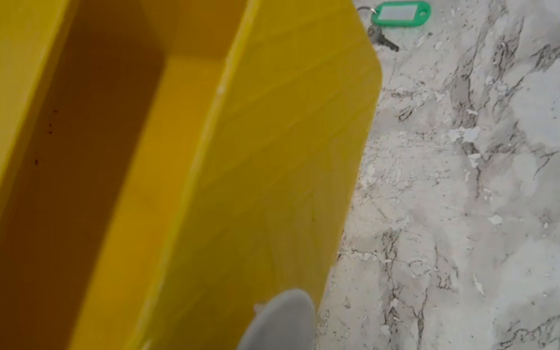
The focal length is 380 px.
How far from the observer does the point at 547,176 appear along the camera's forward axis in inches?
9.00

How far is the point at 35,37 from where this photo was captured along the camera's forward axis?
4.48 inches

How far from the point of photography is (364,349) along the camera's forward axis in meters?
0.26

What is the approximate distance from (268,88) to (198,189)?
0.088 ft

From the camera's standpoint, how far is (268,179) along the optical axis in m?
0.09

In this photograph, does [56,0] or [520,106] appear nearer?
[56,0]

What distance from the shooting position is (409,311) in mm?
247

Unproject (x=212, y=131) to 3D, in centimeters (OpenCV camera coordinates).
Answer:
(-1.2, -0.7, 7.3)

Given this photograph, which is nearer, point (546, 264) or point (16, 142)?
point (16, 142)

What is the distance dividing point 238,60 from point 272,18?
0.01m

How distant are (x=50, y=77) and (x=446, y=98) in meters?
0.25

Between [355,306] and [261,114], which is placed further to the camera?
[355,306]

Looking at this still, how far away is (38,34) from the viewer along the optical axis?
113 millimetres

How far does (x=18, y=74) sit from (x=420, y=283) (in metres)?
0.24

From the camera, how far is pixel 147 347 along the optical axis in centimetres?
6.6

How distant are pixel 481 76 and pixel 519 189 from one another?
0.08 metres

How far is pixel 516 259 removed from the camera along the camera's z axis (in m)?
0.23

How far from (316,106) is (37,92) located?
0.07m

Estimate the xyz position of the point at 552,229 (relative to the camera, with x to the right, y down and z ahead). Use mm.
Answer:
(170, 32, 220)

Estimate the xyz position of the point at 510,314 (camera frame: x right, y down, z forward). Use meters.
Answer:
(0.143, 0.081, 0.219)

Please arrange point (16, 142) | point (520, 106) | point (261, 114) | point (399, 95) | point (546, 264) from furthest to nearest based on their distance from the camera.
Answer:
point (399, 95) > point (520, 106) > point (546, 264) > point (16, 142) > point (261, 114)

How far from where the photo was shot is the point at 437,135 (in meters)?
0.27

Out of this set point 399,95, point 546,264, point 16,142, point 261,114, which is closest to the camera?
point 261,114
